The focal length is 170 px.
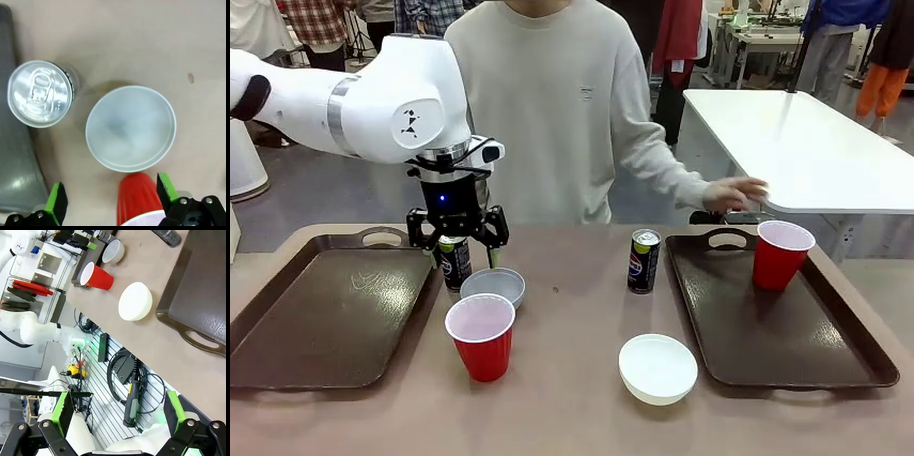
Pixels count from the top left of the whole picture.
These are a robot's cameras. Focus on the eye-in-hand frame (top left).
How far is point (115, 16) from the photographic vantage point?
0.211 meters

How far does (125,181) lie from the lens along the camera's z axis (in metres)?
0.274

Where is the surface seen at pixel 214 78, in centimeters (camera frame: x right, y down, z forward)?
(19.2, -6.5, 27.7)

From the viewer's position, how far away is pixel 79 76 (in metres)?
0.224

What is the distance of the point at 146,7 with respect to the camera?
0.711 ft

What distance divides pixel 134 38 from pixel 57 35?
108mm

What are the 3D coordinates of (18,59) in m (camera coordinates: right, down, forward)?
(-0.126, -0.074, 0.197)

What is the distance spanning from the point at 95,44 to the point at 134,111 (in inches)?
4.46

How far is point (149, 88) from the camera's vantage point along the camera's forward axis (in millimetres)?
253

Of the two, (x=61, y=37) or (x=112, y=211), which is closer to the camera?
(x=61, y=37)

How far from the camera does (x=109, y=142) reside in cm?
25.9

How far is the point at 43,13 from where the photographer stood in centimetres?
18.8

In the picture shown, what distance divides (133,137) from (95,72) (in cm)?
11.8

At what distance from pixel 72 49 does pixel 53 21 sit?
47mm

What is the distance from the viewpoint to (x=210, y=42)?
256 mm

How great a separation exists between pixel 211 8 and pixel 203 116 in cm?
20.8

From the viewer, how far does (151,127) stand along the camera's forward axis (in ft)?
0.865

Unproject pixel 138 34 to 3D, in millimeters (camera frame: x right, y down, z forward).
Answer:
(38, -113, 226)

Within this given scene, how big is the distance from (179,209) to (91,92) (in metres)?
0.185

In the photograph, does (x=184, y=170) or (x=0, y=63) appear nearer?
(x=0, y=63)

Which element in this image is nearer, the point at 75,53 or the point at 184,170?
the point at 75,53
